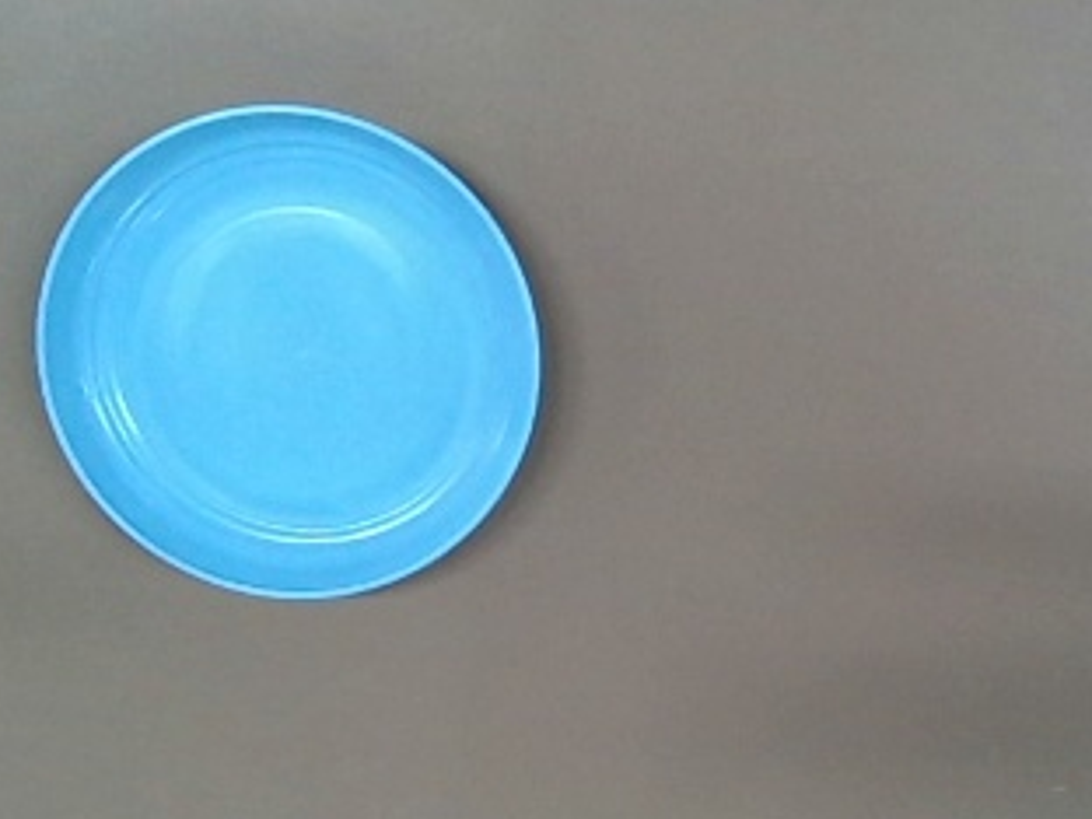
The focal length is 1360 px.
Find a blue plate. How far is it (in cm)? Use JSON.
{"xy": [288, 330], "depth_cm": 54.8}
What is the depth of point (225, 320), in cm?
54.7
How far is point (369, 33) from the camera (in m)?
0.533
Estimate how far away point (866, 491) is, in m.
0.576
